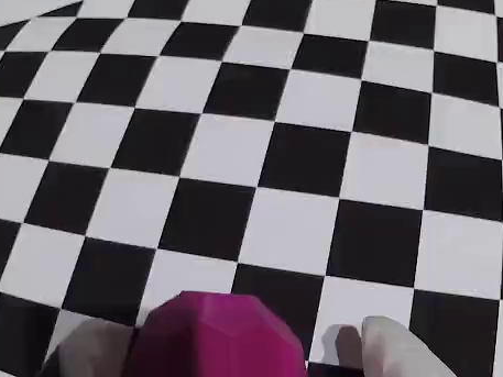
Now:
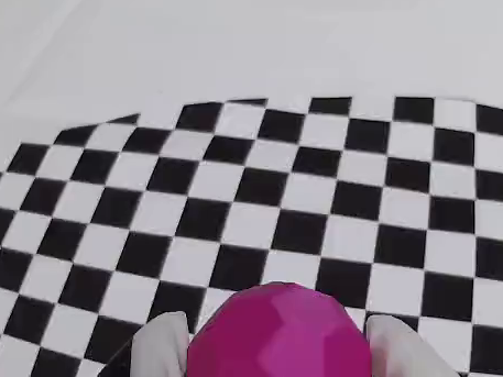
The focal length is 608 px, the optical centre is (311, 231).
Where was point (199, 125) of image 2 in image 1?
[162, 11]
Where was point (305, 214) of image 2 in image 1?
[314, 131]
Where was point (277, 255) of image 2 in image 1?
[269, 196]
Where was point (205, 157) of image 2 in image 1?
[164, 52]
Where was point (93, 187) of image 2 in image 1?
[8, 101]
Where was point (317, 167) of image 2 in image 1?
[331, 64]
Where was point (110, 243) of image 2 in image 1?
[22, 181]
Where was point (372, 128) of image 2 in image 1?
[410, 13]
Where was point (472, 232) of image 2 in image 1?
out of view
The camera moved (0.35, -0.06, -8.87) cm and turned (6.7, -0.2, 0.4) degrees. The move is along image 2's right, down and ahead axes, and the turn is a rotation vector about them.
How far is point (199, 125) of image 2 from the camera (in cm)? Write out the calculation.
In image 1: (162, 11)
Lens distortion: too large to triangulate
Estimated depth ≈ 27.6 cm
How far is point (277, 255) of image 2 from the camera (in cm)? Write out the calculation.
In image 1: (269, 196)
Lens distortion: small
Corrected for the turn = (269, 196) rotated by (-6.7, 0.2, -0.4) degrees = (271, 267)
Shift in y = 267 - 255 = 12 px
Pixels from centre = 267 - 231 = 36 px
Depth = (focal length × move down - pixels from centre × move ahead) / shift = (608 × (-0.06) - 36 × (-8.87)) / 12 = (-36.48 - (-319.32)) / 12 = 282.84 / 12 = 23.6 cm
